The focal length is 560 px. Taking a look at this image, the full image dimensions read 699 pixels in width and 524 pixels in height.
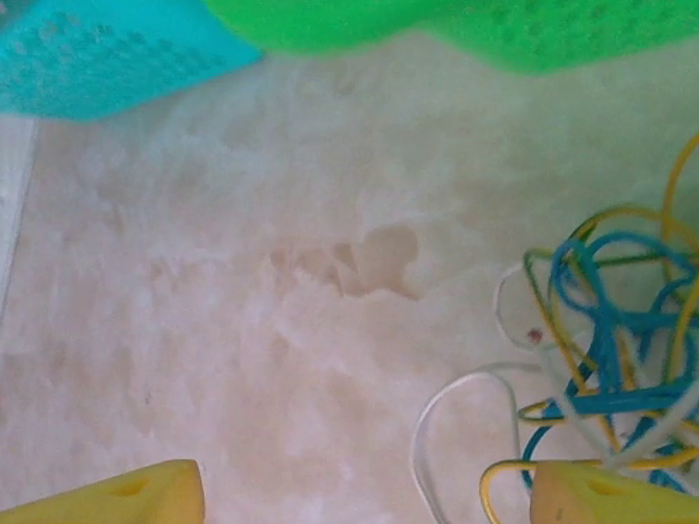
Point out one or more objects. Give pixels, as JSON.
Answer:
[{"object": "cables", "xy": [647, 344]}]

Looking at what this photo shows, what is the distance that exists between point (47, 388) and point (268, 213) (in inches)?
8.72

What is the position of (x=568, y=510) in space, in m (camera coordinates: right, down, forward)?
(0.031, 0.036, 0.077)

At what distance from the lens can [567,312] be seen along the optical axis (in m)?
0.16

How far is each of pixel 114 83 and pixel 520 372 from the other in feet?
0.81

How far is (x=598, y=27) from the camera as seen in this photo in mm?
133

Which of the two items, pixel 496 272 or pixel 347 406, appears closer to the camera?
pixel 496 272

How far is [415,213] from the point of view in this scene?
198 millimetres

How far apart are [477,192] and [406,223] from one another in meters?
0.03

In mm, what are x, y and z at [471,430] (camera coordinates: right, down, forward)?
(38, 52, 169)

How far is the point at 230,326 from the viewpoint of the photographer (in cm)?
25.2

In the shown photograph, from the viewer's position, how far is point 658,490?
7.5 centimetres

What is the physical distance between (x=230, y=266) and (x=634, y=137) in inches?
6.94

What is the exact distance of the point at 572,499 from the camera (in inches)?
2.96

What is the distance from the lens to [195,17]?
226 millimetres

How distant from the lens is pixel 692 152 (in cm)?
14.4

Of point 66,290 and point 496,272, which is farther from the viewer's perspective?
point 66,290

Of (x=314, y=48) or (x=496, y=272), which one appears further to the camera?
(x=496, y=272)
